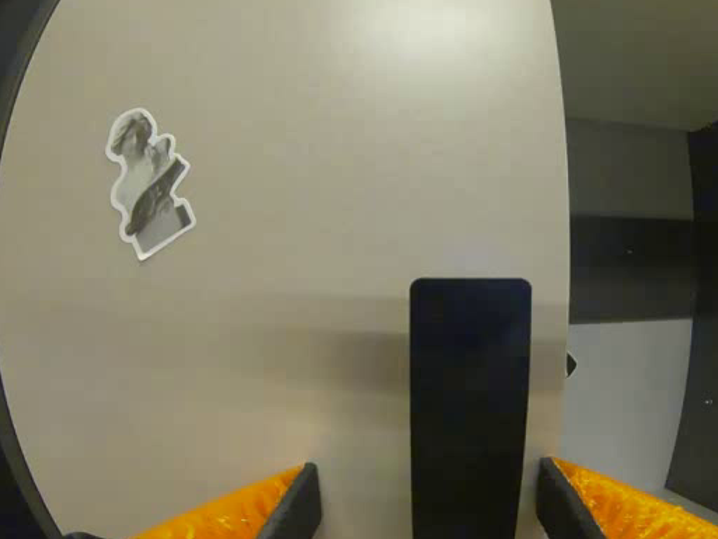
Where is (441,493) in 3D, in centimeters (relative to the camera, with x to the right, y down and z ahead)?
(1.8, 6.4, 9.9)

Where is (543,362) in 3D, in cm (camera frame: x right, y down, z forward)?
(5.4, 3.2, 12.2)

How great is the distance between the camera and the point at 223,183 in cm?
13.8

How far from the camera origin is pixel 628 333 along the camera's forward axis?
1.270 ft

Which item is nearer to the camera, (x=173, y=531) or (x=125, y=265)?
(x=173, y=531)

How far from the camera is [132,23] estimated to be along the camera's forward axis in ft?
0.477

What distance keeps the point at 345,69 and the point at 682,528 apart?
7.05 inches

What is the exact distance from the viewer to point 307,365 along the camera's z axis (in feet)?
0.440

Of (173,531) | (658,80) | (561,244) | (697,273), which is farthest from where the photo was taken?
(697,273)

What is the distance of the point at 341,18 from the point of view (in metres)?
0.133

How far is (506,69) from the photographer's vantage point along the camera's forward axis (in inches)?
4.95

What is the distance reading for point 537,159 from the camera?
0.124 metres

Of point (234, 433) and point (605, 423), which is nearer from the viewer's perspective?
point (234, 433)

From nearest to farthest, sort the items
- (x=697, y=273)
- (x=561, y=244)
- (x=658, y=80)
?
(x=561, y=244) → (x=658, y=80) → (x=697, y=273)

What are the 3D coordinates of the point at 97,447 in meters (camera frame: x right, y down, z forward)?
(-0.110, 0.078, 0.146)

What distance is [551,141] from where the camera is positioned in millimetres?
124

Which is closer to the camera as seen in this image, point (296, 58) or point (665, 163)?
point (296, 58)

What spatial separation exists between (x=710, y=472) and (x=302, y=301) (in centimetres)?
44.9

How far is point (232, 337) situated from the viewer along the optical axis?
13.7cm

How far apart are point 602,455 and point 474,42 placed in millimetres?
466

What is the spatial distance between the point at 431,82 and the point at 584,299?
344 mm

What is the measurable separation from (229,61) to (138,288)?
0.094 m

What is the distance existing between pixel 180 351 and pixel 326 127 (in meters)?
0.094
